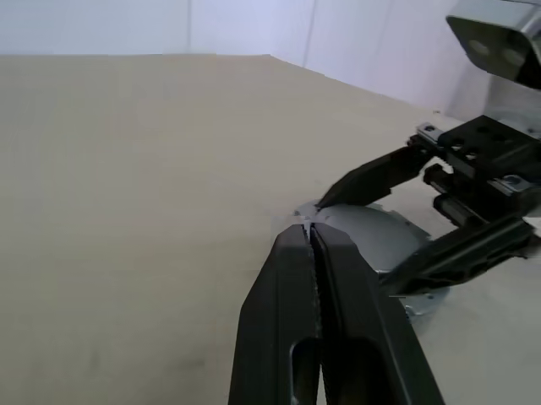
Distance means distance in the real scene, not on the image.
spatial distance the spot at pixel 518,180 to the spot at pixel 365,209: 7.4 cm.
camera-nearest of the spot at pixel 461,197 and the spot at pixel 476,45: The spot at pixel 476,45.
measured distance the spot at pixel 453,11 to the spot at pixel 476,45: 1.9 cm.
